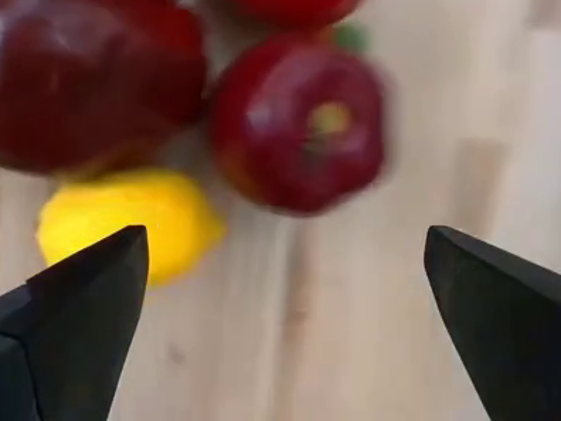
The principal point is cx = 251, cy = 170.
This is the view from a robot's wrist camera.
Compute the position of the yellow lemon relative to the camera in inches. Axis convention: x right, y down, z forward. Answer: (-2.0, 0.5, 6.2)
